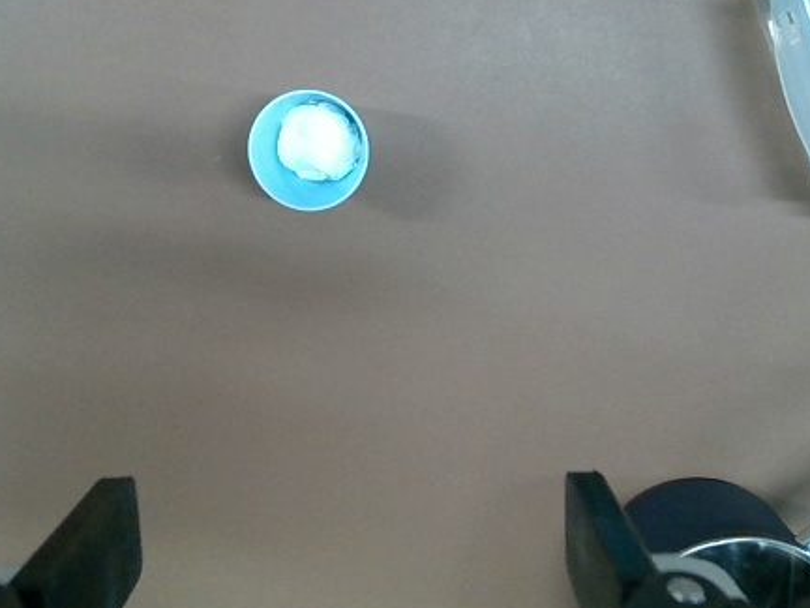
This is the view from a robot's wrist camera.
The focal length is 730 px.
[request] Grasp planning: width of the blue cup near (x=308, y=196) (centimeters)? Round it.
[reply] For the blue cup near (x=308, y=196), the width is 9cm.
